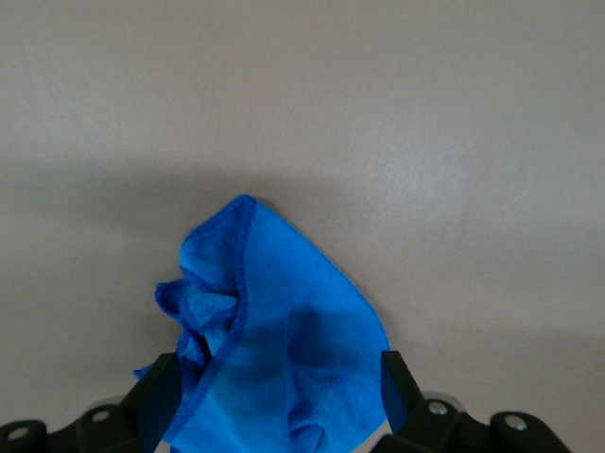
<question>How much higher or lower than the tool line is the cloth near (282, 342), as seen by the wrist camera?</question>
<answer>Up by 0.5 centimetres</answer>
<question>How far in front of the end effector tip, along its axis, is the cloth near (282, 342)?</question>
<answer>0.9 centimetres</answer>
